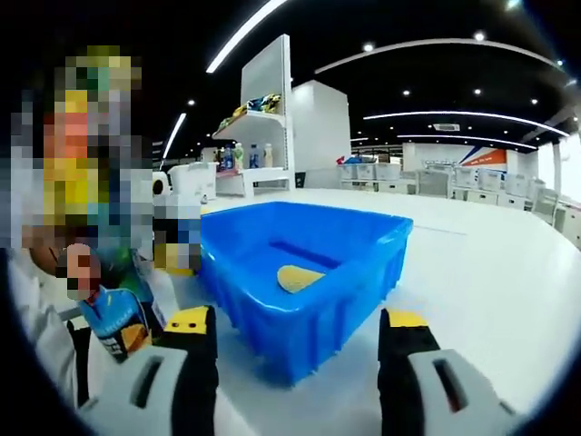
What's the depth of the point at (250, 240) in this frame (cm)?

I'd estimate 29.1 cm.

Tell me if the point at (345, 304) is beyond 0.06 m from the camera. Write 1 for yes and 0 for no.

1

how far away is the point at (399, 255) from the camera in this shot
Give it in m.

0.156 m.

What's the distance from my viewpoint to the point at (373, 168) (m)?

2.415 m or so.

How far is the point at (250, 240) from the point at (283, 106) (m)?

Around 1.192 m, point to point.

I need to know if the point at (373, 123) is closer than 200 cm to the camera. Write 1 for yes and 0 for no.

0

